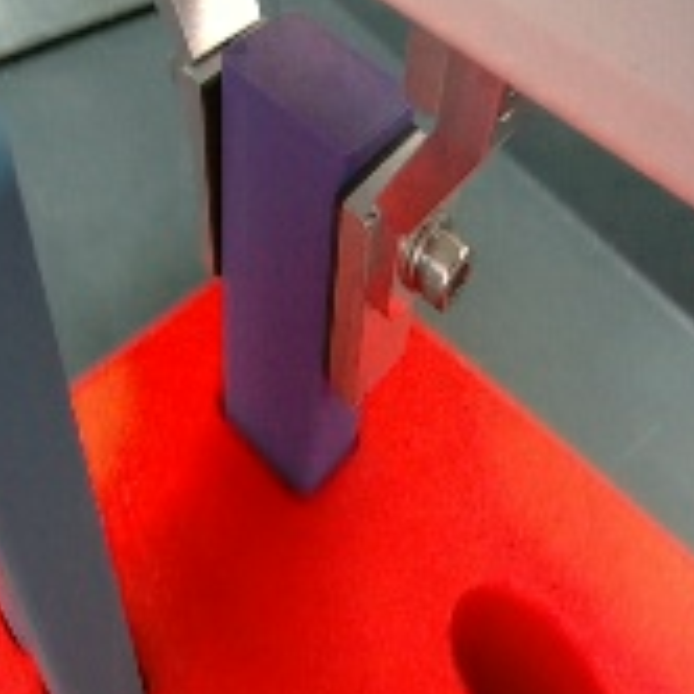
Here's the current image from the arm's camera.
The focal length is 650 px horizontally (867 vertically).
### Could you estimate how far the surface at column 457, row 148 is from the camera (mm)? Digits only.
119

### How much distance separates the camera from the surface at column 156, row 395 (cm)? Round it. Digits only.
18

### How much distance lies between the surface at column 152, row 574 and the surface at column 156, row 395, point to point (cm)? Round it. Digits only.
4

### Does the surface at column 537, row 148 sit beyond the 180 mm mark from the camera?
yes

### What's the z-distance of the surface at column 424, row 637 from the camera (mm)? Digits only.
146

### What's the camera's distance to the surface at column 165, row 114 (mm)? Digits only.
343

